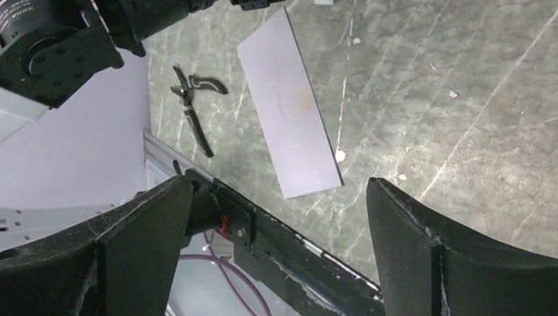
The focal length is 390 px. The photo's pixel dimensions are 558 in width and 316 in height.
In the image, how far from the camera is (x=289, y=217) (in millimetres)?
526

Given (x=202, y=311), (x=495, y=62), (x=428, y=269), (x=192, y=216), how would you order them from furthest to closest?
(x=202, y=311)
(x=192, y=216)
(x=495, y=62)
(x=428, y=269)

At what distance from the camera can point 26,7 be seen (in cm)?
24.2

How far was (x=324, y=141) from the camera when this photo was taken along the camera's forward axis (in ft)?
1.450

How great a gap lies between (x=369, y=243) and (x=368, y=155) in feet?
0.329

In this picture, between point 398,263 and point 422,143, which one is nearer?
point 398,263

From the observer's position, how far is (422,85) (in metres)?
0.337

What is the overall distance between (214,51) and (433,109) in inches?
14.07

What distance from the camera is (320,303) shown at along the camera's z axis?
50.8 cm

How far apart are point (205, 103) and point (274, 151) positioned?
177mm

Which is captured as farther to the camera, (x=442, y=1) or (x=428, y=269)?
(x=442, y=1)

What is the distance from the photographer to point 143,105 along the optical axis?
2.689ft

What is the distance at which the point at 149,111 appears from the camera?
2.743 ft

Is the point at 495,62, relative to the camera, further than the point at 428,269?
Yes

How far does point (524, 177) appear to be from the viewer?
0.290 m

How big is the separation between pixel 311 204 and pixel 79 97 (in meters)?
0.513

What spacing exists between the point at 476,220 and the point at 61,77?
34.3 cm

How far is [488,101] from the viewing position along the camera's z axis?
0.297m

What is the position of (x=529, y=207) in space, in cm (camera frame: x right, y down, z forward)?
(19.4, 3.9, 29.3)

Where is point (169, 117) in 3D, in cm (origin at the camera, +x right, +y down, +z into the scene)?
(-21.1, -7.8, 74.6)

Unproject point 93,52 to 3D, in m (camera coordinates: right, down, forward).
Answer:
(-0.127, -0.072, 0.265)

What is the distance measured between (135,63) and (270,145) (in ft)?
1.356

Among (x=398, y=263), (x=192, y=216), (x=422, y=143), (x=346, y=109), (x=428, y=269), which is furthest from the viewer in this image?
(x=192, y=216)
